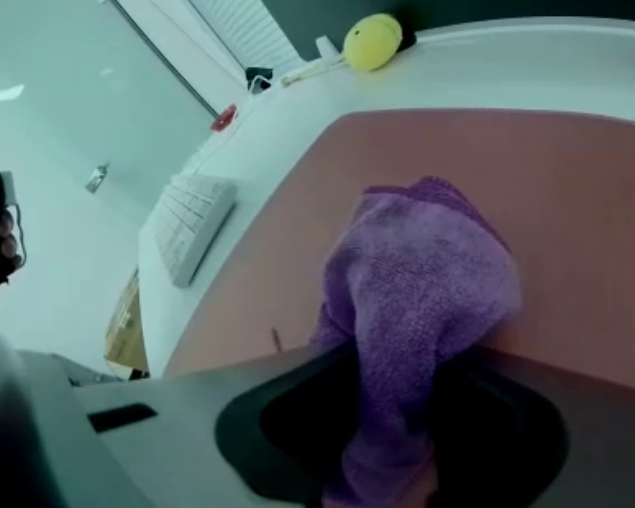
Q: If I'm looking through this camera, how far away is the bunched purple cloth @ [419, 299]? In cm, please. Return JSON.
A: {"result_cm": 6.6}
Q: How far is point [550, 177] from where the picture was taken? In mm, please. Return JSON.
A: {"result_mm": 92}
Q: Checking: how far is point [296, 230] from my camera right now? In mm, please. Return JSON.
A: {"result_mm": 211}
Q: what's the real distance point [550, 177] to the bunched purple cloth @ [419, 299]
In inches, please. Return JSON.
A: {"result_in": 4.5}
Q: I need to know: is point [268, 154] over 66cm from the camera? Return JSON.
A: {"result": false}
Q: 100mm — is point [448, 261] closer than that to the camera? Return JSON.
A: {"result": true}
